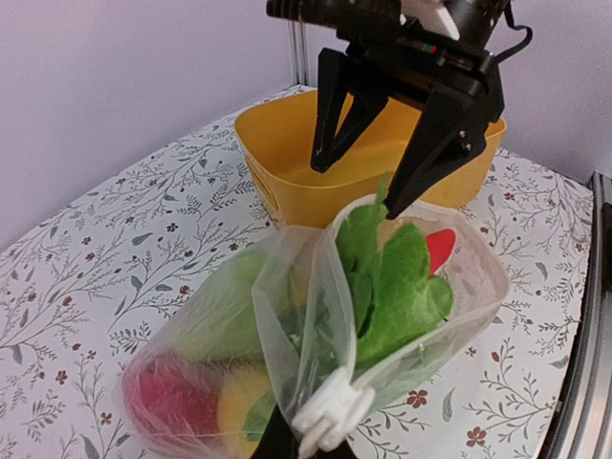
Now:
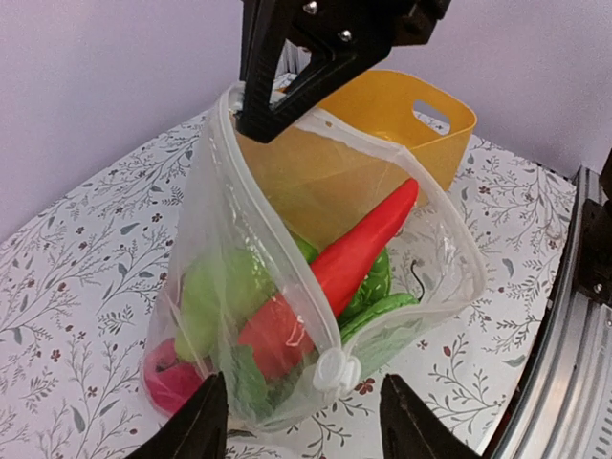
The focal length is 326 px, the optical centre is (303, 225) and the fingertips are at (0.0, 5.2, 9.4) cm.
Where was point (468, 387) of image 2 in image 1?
[519, 392]
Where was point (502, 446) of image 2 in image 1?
[556, 448]
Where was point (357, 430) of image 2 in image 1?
[414, 447]
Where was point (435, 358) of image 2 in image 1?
[485, 364]
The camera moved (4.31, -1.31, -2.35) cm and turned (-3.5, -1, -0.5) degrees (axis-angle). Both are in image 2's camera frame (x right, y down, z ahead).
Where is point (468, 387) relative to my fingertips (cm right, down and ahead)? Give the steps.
Match in image 1: (519, 392)
Lens distortion: too large to triangulate
Depth ~ 24.9 cm
Right of the camera ~ 15.2 cm
Down from the camera ~ 15.0 cm
From the fingertips = (right, down, depth) - fingertips = (15.2, 15.0, 24.9) - (0.0, 5.2, 9.4) = (15.2, 9.8, 15.5) cm
Would the fingertips close on that exact spot? no
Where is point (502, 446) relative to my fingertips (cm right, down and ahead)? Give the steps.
Match in image 1: (556, 448)
Lens distortion: too large to triangulate
Depth ~ 20.6 cm
Right of the camera ~ 17.7 cm
Down from the camera ~ 19.6 cm
From the fingertips = (right, down, depth) - fingertips = (17.7, 19.6, 20.6) - (0.0, 5.2, 9.4) = (17.7, 14.4, 11.2) cm
Would the fingertips close on that exact spot? no
